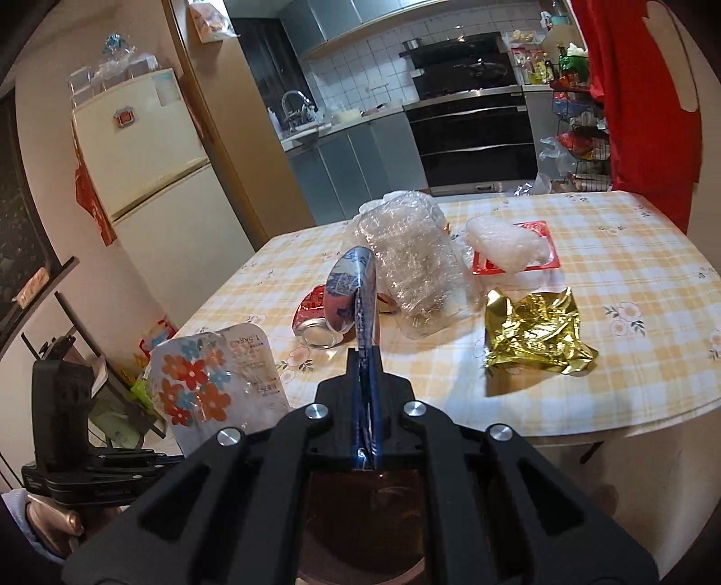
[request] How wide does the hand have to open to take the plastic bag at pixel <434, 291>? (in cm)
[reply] 10.0cm
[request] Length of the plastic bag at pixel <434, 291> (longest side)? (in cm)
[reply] 19.0cm
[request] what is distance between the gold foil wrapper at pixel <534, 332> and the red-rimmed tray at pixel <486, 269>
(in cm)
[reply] 11.2cm
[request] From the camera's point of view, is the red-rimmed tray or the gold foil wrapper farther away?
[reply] the red-rimmed tray
